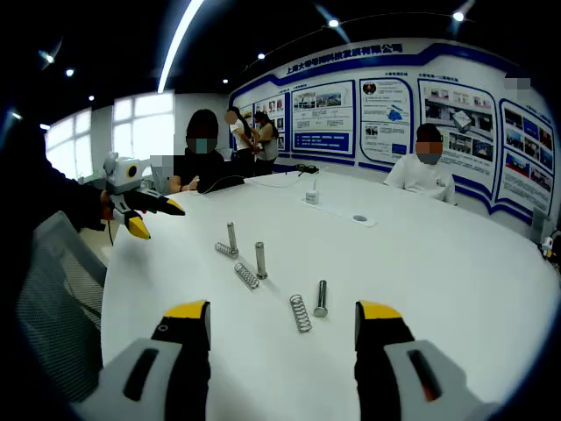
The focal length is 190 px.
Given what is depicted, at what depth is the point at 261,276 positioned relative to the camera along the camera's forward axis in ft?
0.862

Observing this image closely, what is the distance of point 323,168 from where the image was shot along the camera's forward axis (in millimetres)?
2662

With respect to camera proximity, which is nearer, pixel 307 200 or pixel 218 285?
pixel 218 285

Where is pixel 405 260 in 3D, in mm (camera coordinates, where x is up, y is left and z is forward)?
(-82, -229, 288)

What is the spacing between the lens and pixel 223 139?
4604 millimetres

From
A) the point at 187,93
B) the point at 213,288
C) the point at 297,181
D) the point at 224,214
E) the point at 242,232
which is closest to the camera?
the point at 213,288

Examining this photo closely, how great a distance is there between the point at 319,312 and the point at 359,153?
232.4cm

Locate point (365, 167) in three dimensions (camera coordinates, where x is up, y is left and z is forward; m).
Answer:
(0.622, -1.032, 2.135)

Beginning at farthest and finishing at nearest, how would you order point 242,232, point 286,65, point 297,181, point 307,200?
1. point 286,65
2. point 297,181
3. point 307,200
4. point 242,232

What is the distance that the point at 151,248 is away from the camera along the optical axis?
32.0 cm

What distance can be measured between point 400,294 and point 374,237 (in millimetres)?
178

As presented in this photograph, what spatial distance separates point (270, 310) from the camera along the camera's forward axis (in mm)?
207

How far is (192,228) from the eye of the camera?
416 mm

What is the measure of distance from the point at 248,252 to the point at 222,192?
1.556ft

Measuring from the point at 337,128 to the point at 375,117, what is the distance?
1.898 ft

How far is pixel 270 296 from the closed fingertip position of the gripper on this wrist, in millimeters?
116

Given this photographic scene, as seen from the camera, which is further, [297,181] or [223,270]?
[297,181]

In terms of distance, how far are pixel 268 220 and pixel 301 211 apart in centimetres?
10.5

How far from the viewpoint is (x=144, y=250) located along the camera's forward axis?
1.024 ft

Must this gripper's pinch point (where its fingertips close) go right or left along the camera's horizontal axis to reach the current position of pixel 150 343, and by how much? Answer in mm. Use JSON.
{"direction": "left", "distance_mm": 62}

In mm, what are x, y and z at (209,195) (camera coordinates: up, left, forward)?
(87, 302, 698)

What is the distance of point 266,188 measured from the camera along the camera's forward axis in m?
0.772

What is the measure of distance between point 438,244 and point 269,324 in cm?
41.9

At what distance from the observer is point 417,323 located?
159 millimetres

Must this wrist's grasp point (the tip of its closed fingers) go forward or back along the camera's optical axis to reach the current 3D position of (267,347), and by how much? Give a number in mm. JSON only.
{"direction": "forward", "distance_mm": 31}

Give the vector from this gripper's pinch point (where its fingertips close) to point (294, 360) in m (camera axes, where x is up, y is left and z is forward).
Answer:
(-0.080, -0.007, 0.017)

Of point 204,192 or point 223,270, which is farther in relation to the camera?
point 204,192
